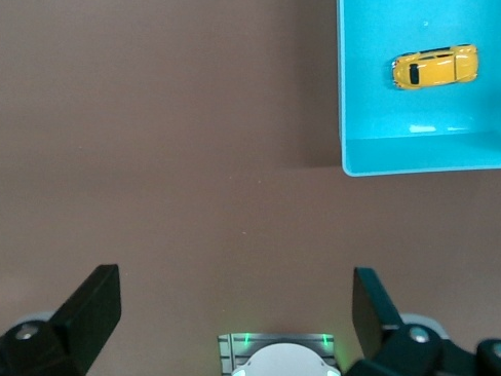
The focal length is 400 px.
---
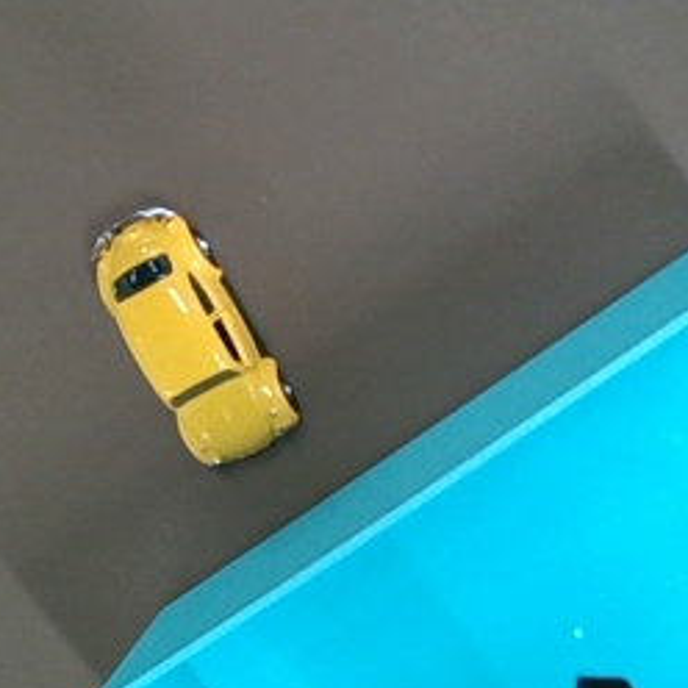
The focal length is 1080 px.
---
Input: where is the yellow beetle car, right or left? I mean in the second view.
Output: Left.
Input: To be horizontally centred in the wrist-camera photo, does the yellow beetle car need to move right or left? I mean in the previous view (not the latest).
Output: Left.
